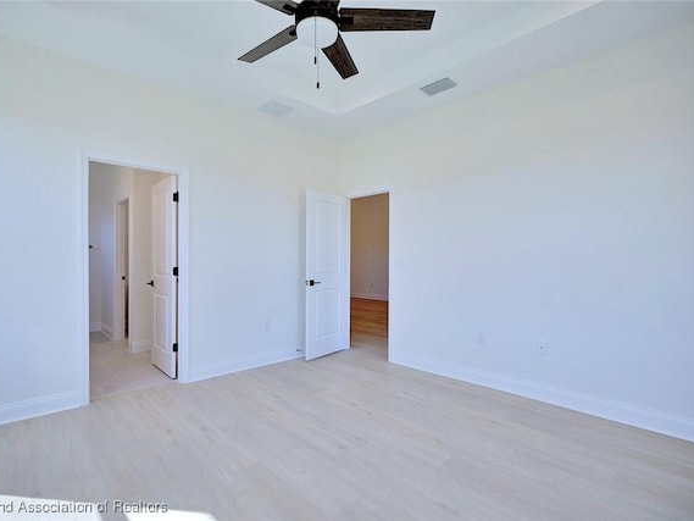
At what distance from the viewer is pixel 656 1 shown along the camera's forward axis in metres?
2.34

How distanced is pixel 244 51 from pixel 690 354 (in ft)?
13.7

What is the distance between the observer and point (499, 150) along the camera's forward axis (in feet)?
11.5

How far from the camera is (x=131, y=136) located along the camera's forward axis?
3.15 meters

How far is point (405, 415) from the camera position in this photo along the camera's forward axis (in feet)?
9.39

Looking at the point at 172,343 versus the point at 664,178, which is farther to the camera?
the point at 172,343

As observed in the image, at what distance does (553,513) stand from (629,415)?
1.52 metres

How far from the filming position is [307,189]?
4.31m

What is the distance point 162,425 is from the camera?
260 cm

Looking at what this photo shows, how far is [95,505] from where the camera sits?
1.74m

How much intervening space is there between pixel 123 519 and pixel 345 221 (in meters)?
3.84

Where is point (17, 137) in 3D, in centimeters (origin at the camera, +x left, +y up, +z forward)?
(251, 94, 260)

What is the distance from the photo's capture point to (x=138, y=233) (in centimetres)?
457

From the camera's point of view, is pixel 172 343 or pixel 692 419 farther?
pixel 172 343

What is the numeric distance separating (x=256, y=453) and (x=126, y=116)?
3.03 metres

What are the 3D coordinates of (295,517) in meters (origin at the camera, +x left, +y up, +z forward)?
(0.25, -1.25, 1.70)

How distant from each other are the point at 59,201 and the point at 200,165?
4.18 feet

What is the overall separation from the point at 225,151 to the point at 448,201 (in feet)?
8.17

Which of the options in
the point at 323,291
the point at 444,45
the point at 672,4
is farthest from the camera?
the point at 323,291

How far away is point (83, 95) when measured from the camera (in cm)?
289

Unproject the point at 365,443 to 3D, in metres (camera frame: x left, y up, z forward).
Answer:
(-0.12, -1.25, 2.41)

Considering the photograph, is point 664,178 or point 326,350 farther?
point 326,350

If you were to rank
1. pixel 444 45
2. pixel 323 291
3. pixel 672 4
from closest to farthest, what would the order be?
pixel 672 4, pixel 444 45, pixel 323 291
